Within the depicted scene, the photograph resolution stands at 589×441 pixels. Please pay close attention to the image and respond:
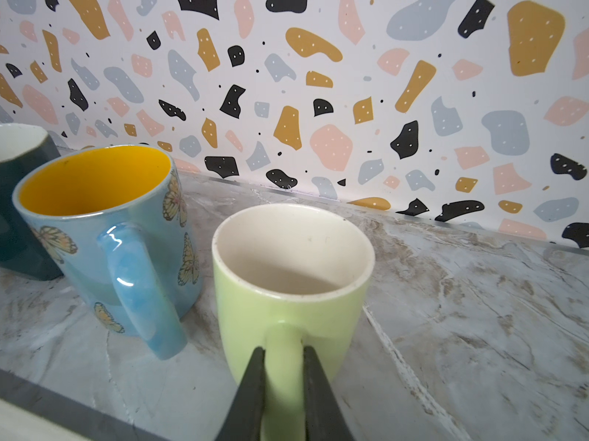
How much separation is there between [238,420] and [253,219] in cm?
10.1

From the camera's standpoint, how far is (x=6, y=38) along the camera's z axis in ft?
1.15

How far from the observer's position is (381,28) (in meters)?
0.26

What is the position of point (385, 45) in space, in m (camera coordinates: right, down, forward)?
(0.095, -0.173, 0.264)

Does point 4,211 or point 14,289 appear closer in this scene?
point 4,211

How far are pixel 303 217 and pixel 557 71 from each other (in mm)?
292

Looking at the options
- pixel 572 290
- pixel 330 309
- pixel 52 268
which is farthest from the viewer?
pixel 572 290

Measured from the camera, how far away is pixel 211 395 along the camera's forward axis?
167mm

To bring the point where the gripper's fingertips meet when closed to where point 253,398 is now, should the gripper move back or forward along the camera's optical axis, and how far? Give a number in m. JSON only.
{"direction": "back", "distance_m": 0.026}

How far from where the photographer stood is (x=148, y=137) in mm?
396

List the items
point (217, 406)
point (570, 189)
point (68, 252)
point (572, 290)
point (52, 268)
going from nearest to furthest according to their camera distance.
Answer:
point (68, 252) < point (217, 406) < point (52, 268) < point (572, 290) < point (570, 189)

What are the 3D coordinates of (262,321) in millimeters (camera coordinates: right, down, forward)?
(-13, 37, 98)

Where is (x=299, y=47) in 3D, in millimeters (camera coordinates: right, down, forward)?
(5, -185, 282)

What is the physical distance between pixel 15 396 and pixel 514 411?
0.33 meters

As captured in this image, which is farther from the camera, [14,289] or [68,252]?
[14,289]

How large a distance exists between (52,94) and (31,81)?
0.03m

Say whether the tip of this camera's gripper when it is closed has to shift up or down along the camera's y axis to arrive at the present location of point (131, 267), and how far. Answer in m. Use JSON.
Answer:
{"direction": "up", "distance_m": 0.028}

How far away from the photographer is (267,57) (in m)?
0.29

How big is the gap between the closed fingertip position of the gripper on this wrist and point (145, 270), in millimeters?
76

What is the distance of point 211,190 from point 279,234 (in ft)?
0.71

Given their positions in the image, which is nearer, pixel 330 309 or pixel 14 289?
pixel 330 309

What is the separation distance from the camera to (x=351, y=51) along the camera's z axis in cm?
27.4

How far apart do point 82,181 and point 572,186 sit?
485mm

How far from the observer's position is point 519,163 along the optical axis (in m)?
0.30

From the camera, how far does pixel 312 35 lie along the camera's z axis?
0.896ft

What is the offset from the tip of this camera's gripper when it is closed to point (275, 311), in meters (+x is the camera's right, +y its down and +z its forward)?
(-0.002, -0.017, 0.000)

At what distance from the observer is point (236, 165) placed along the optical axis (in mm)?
389
